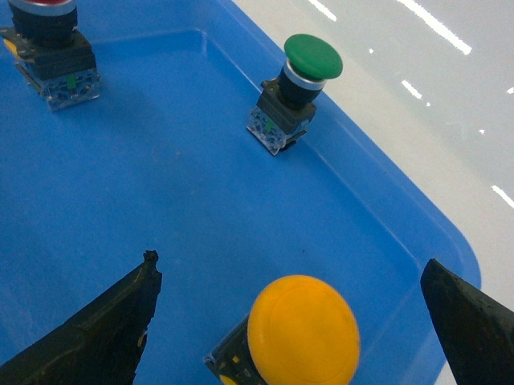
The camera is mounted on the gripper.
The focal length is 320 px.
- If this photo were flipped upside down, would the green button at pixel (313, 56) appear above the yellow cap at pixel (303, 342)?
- no
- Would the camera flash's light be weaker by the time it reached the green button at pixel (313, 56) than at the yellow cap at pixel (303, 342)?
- yes
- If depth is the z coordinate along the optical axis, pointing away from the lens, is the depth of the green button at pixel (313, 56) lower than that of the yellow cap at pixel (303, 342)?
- no
